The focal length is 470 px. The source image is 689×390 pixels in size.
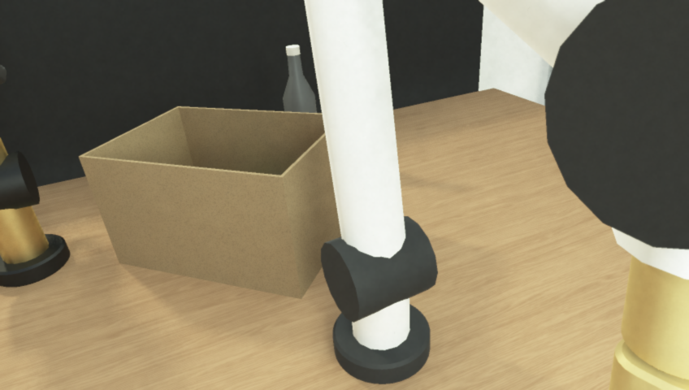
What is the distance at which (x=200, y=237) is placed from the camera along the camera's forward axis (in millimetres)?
765

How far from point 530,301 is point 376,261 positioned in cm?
31.3

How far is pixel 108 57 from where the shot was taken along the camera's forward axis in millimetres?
1240

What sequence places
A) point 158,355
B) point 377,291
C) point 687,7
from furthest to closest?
point 158,355 → point 377,291 → point 687,7

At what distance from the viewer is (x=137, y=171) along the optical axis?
2.432 feet

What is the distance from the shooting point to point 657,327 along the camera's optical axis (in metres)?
0.227

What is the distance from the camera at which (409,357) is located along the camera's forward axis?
0.588m

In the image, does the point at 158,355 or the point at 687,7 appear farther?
the point at 158,355

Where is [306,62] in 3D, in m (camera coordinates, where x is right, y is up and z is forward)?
(-0.118, 0.412, 1.456)

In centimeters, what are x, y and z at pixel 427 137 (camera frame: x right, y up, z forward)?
(23.2, 16.0, 130.2)

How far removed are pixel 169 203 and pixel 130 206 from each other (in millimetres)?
89

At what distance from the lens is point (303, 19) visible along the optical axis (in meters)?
1.396

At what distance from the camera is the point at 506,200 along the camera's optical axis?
97.3 centimetres

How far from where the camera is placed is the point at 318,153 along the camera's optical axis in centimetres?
75.3

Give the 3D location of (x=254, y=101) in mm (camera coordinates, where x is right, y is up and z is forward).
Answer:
(-278, 288, 1444)

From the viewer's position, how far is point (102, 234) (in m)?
0.977

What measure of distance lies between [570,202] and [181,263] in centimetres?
76.2

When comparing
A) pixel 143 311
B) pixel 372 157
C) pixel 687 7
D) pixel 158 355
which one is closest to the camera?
pixel 687 7

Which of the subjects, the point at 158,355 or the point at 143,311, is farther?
the point at 143,311

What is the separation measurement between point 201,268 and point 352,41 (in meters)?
0.515

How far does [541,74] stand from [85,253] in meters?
1.602

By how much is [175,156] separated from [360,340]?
0.600 m

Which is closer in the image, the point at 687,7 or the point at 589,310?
the point at 687,7
